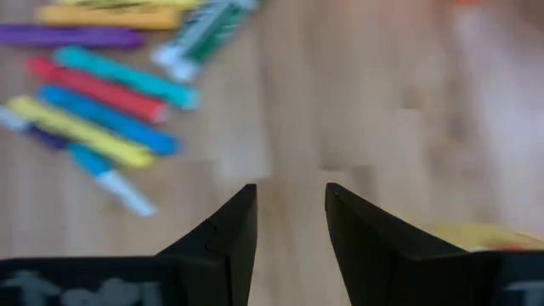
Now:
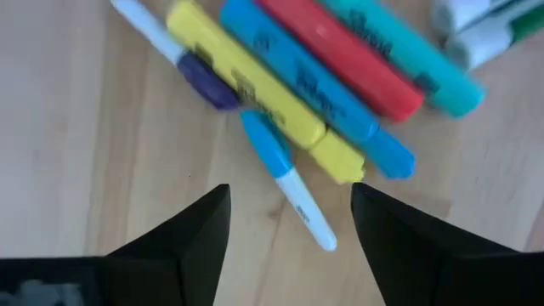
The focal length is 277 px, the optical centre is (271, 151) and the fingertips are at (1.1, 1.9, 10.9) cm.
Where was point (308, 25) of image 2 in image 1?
[90, 87]
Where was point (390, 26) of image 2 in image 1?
[130, 75]
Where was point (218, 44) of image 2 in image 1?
[45, 114]
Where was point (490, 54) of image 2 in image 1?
[187, 72]
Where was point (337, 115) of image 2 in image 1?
[120, 131]
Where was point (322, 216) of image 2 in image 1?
[140, 192]
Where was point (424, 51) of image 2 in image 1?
[151, 81]
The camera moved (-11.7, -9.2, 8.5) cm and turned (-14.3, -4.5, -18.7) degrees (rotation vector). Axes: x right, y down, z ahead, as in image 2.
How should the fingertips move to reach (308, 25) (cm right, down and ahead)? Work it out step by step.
In image 1: (90, 87)
Lens distortion: small
Without the rotation = (90, 87) rotated by (14.3, 4.5, 18.7) degrees = (143, -44)
Shift in x = 143 - 308 = -165 px
Pixels from centre = 143 - 271 = -128 px
Depth = (focal length × move right - pixels from centre × move ahead) / shift = (277 × (-11.7) - (-128) × 8.5) / (-165) = (-3240.9 - (-1088)) / (-165) = -2152.9 / (-165) = 13.0 cm
Right of the camera = (x - centre x) × depth / focal length = (308 - 271) × 13.0 / 277 = 1.7 cm
Down from the camera = (y - centre y) × depth / focal length = (25 - 151) × 13.0 / 277 = -5.9 cm
From the fingertips = (right, down, depth) - fingertips = (1.7, -5.9, 13.0) - (1.1, 1.9, 10.9) = (0.6, -7.8, 2.1) cm
Would the fingertips close on that exact spot? no
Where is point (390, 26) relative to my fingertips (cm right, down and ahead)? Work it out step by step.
In image 1: (130, 75)
Lens distortion: small
Without the rotation = (130, 75) rotated by (14.3, 4.5, 18.7) degrees = (186, -45)
Shift in x = 186 - 390 = -204 px
Pixels from centre = 186 - 271 = -85 px
Depth = (focal length × move right - pixels from centre × move ahead) / shift = (277 × (-11.7) - (-85) × 8.5) / (-204) = (-3240.9 - (-722.5)) / (-204) = -2518.4 / (-204) = 12.3 cm
Right of the camera = (x - centre x) × depth / focal length = (390 - 271) × 12.3 / 277 = 5.3 cm
Down from the camera = (y - centre y) × depth / focal length = (26 - 151) × 12.3 / 277 = -5.6 cm
From the fingertips = (right, down, depth) - fingertips = (5.3, -5.6, 12.3) - (1.1, 1.9, 10.9) = (4.2, -7.5, 1.4) cm
Would the fingertips close on that exact spot? no
